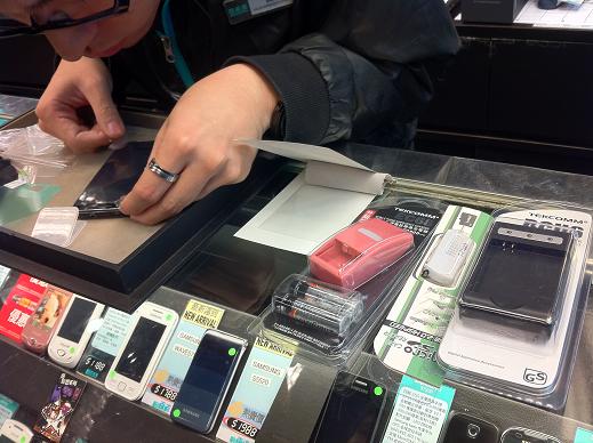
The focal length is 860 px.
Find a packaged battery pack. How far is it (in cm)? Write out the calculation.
Position in the image: (350, 282)
Edge pixels: (288, 344), (430, 202)
Size in pixels = sqrt((430 - 288)**2 + (344 - 202)**2) = 201 px
Actual size ~ 17.8 cm
Depth = focal length * actual size / size in pixels = 860 * 17.8 / 201 = 76.2 cm
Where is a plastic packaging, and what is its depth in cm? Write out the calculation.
Position in the image: (522, 306)
Edge pixels: (497, 391), (554, 206)
Size in pixels = sqrt((554 - 497)**2 + (391 - 206)**2) = 194 px
Actual size ~ 15.3 cm
Depth = focal length * actual size / size in pixels = 860 * 15.3 / 194 = 67.8 cm
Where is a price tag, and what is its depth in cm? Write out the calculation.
Position in the image: (181, 354)
Edge pixels: (153, 407), (207, 304)
Size in pixels = sqrt((207 - 153)**2 + (407 - 304)**2) = 116 px
Actual size ~ 10.8 cm
Depth = focal length * actual size / size in pixels = 860 * 10.8 / 116 = 80.1 cm
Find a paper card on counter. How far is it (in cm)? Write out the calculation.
Position in the image: (312, 199)
Edge pixels: (243, 239), (363, 166)
Size in pixels = sqrt((363 - 243)**2 + (239 - 166)**2) = 140 px
Actual size ~ 14.5 cm
Depth = focal length * actual size / size in pixels = 860 * 14.5 / 140 = 89.1 cm
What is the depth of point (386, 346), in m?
0.709
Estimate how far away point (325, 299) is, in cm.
74.3
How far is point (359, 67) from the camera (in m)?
0.981
